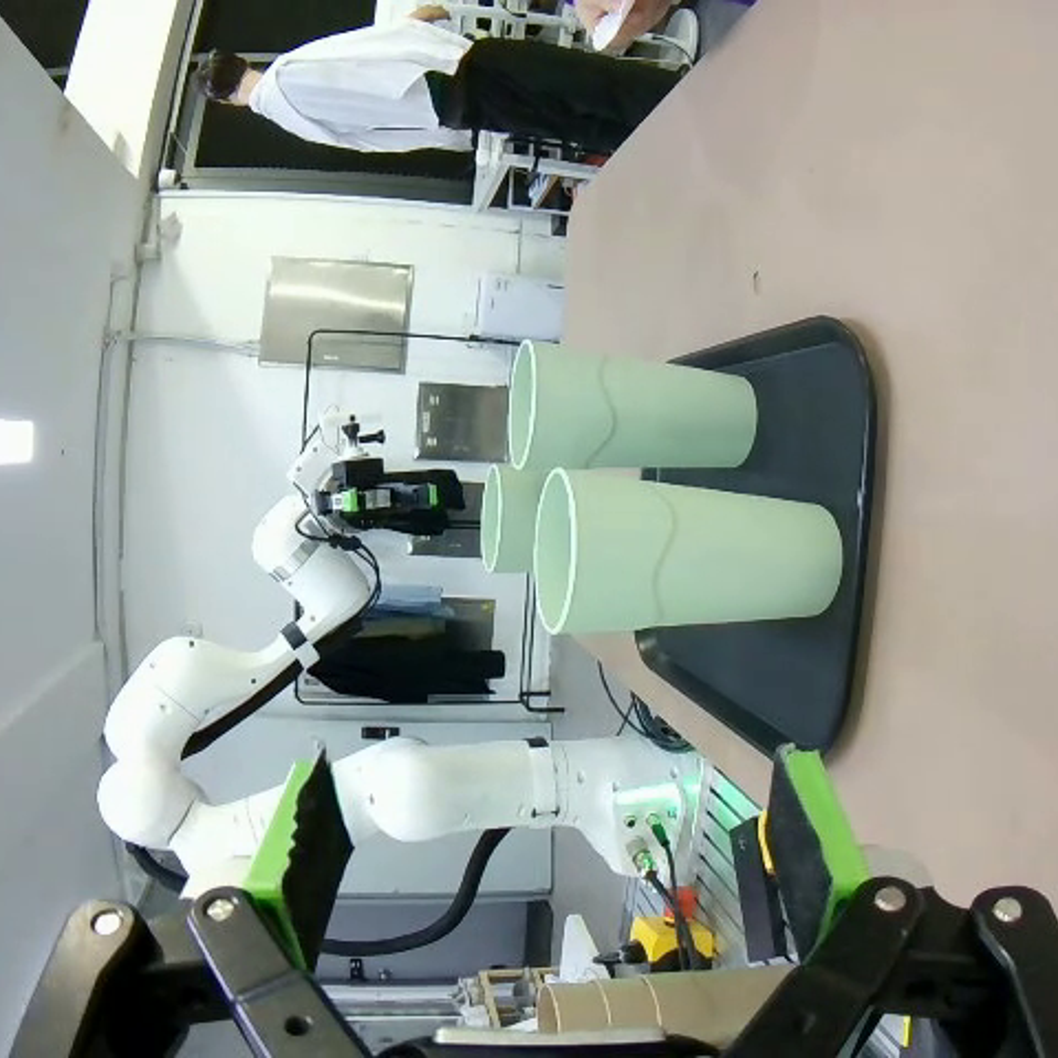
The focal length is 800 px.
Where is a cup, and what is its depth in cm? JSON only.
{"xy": [633, 552], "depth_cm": 38.6}
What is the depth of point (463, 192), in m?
4.145
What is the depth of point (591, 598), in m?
0.387
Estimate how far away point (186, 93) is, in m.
3.885
